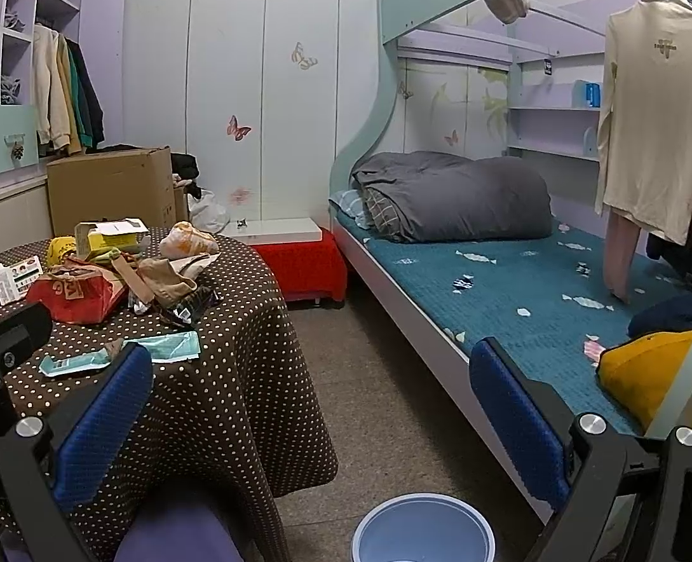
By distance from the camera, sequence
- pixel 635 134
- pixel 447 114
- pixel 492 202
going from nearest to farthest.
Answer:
pixel 635 134
pixel 492 202
pixel 447 114

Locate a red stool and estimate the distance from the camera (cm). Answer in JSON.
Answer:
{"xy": [309, 260], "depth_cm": 183.5}

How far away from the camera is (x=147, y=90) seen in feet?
5.406

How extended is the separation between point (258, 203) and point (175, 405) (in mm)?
1806

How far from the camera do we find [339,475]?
100.5 centimetres

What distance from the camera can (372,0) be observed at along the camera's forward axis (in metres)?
1.748

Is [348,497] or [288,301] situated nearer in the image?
[348,497]

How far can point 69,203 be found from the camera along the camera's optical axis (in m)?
1.144

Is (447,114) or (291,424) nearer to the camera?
(291,424)

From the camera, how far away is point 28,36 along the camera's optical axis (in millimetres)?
920

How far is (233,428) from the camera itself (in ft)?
1.241

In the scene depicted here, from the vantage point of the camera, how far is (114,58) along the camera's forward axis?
4.816ft

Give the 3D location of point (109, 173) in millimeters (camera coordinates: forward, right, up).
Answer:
(1149, -820, 358)

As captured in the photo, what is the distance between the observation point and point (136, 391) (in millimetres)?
97

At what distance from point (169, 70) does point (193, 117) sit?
289 mm

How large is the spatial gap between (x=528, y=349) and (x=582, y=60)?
1.675 m

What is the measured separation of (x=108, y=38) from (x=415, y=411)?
216.6cm

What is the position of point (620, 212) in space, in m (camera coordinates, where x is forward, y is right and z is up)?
(0.852, 0.741, 0.156)
